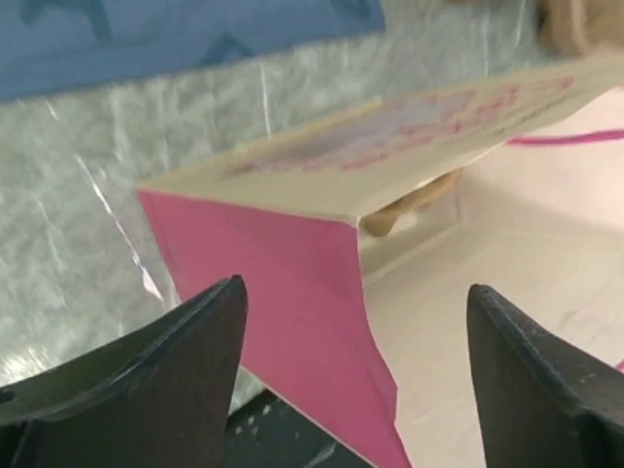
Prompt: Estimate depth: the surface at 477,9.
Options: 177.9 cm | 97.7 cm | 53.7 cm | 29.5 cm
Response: 53.7 cm

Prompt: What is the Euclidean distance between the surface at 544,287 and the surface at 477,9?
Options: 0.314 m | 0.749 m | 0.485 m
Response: 0.314 m

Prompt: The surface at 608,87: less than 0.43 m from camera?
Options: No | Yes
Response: Yes

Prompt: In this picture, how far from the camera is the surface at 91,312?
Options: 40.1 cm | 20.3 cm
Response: 40.1 cm

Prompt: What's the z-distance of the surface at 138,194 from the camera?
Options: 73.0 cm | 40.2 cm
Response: 40.2 cm

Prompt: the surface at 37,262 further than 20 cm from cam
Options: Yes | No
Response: Yes

